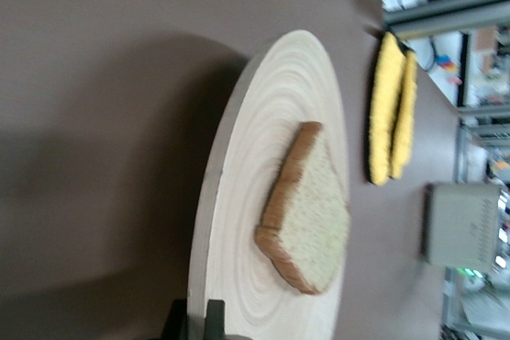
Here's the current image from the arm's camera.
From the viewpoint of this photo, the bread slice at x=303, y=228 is 265mm away.
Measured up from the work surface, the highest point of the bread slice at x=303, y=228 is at 51mm.
